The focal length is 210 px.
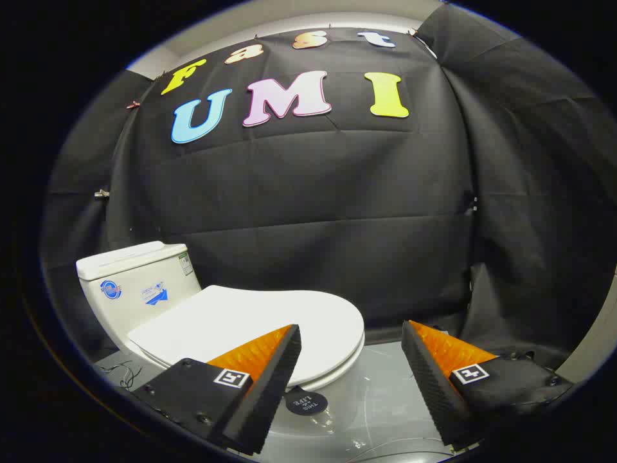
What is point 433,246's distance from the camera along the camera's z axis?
27.77 inches

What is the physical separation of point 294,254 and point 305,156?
40.7cm

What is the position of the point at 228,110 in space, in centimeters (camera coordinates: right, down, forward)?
(-38.8, -60.6, 73.7)

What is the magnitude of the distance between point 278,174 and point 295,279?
17.23 inches

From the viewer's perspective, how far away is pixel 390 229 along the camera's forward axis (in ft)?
2.344

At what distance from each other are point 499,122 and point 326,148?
0.721m

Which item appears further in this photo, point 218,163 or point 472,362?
point 218,163

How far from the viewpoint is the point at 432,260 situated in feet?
2.335

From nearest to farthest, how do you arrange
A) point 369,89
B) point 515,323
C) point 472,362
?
point 472,362, point 515,323, point 369,89

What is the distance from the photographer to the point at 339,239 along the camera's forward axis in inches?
28.89

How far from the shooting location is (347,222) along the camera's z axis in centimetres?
72.8

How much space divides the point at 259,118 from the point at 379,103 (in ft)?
1.584

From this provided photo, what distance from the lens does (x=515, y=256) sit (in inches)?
18.42

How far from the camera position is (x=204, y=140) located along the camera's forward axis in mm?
751

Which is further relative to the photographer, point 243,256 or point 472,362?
point 243,256

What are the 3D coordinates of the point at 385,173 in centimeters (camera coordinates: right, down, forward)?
(26.9, -24.6, 70.1)

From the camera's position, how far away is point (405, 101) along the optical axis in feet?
2.139

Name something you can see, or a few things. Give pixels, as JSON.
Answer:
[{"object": "glazed ceramic-looking tank", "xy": [134, 289]}, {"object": "shiny reflective floor", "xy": [378, 399]}]
